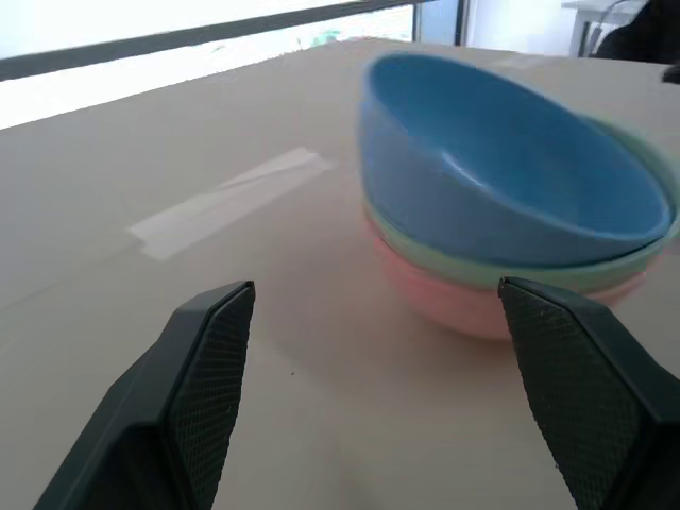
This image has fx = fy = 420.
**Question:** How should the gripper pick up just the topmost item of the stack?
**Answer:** Pinch its rim and lift gently

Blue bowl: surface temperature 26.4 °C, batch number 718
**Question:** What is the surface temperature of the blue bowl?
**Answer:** 26.4 °C

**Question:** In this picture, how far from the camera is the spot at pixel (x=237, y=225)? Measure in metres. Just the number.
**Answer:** 0.303

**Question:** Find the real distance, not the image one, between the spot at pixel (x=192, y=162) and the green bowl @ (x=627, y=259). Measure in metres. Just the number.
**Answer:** 0.364

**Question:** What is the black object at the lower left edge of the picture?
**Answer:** A gripper finger

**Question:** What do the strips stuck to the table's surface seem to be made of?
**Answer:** Translucent or whitish adhesive tape

